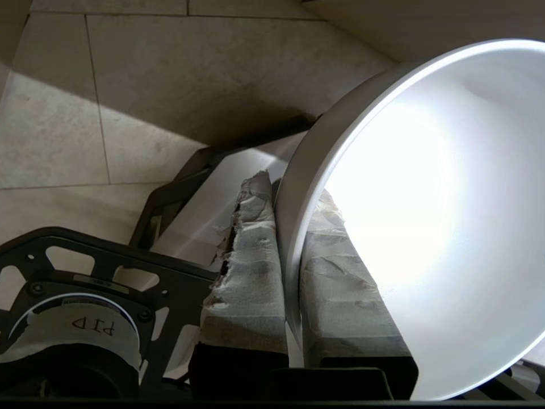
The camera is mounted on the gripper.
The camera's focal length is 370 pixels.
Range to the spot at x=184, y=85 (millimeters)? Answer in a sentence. The camera is separated from the spot at x=184, y=85 by 733 mm.
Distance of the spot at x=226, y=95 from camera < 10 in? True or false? False.
